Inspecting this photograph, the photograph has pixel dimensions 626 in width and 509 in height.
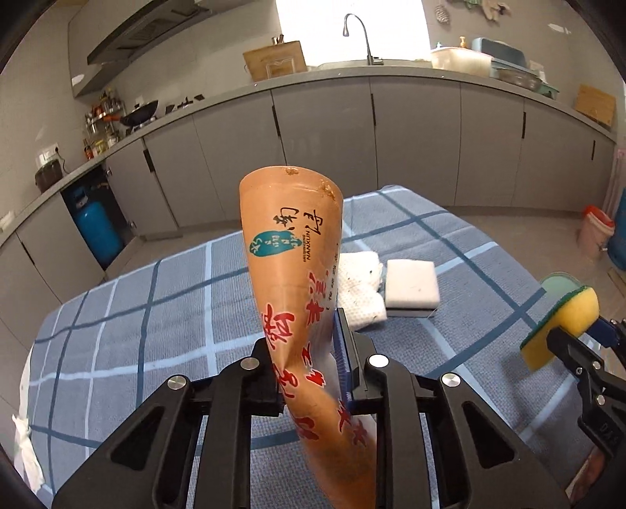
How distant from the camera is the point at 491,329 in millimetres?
186

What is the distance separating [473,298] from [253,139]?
110.6 centimetres

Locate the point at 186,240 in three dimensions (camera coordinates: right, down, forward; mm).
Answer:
(-825, -106, 1466)

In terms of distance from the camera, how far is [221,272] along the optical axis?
0.32m

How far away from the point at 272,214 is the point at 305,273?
0.03m

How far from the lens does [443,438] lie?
0.152 feet

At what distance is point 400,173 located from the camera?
3.458ft

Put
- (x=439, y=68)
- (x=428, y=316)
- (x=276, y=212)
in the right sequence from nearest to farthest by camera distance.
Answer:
(x=276, y=212), (x=428, y=316), (x=439, y=68)

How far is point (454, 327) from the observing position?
0.20 meters

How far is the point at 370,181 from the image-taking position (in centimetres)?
111.1

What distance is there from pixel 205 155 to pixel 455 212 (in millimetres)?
1368

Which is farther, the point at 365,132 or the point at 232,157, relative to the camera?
the point at 232,157

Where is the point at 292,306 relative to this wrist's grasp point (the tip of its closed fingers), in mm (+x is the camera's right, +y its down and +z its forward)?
(-6, -18, -51)

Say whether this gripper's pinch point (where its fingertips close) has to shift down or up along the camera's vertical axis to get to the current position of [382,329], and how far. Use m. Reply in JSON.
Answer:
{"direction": "down", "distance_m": 0.035}

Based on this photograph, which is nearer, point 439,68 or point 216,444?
point 216,444

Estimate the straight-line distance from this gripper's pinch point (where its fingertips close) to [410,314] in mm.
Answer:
136

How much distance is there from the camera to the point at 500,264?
24.3cm

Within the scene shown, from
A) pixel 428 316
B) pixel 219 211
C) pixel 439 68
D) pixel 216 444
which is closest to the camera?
pixel 216 444

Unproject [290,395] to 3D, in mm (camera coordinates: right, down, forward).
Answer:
(-6, 46, 71)

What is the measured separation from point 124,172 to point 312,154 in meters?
1.24

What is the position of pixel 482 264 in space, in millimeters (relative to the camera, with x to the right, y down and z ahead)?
(219, 9, 252)

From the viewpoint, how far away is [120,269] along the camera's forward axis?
136.0cm

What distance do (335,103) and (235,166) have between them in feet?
1.91

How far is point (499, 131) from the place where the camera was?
0.79 m

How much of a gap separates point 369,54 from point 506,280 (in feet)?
4.70

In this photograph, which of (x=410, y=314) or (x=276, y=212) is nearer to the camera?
(x=276, y=212)

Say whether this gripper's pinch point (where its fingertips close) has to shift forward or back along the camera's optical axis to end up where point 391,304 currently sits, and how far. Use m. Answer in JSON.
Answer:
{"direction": "forward", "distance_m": 0.086}
